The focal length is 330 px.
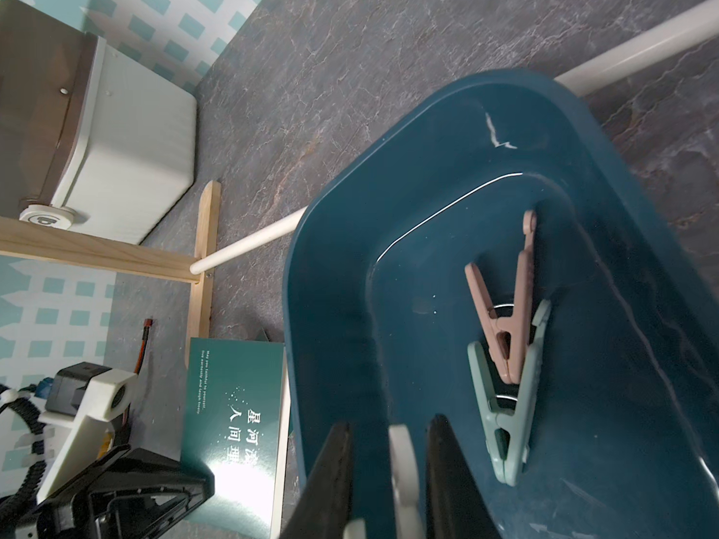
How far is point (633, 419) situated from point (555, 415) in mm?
29

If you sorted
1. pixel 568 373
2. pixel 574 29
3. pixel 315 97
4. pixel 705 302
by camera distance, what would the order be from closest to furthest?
pixel 705 302
pixel 568 373
pixel 574 29
pixel 315 97

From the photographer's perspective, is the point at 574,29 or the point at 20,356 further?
the point at 20,356

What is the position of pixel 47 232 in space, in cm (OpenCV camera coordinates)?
(-27.8, -3.1, 31.4)

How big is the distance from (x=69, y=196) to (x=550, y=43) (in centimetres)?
58.8

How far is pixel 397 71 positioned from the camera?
257mm

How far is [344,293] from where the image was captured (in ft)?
0.709

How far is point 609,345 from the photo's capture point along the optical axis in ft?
0.437

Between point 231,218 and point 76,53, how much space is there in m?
0.284

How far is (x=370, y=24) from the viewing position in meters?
0.291

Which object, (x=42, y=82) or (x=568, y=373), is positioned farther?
(x=42, y=82)

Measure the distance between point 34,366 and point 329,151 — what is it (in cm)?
77.0

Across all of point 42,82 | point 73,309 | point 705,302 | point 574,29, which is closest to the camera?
point 705,302

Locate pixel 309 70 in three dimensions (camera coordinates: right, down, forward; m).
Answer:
(-0.052, -0.198, 0.347)

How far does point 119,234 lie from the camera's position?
1.936 feet

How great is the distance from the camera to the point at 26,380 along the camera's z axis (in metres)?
0.677

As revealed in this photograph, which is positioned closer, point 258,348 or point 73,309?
point 258,348

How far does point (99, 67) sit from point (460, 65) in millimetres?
485

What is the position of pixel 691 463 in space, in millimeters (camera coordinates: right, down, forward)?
(122, 67, 111)

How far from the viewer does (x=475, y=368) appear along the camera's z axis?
161mm

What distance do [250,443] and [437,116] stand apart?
0.276 metres

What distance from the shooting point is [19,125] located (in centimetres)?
38.5

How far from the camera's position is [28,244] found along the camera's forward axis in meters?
0.303
